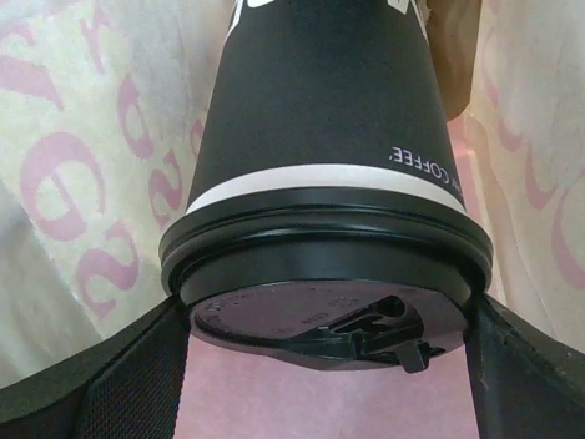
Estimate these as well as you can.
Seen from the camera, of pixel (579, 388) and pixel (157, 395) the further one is pixel (157, 395).
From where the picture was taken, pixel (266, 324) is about 134 mm away.
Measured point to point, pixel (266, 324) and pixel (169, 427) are 32 mm apart.
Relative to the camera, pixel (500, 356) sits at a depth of 109 mm.
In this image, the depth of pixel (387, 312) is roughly 127 mm.
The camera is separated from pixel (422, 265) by 115 mm.
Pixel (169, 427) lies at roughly 123 mm from the camera.
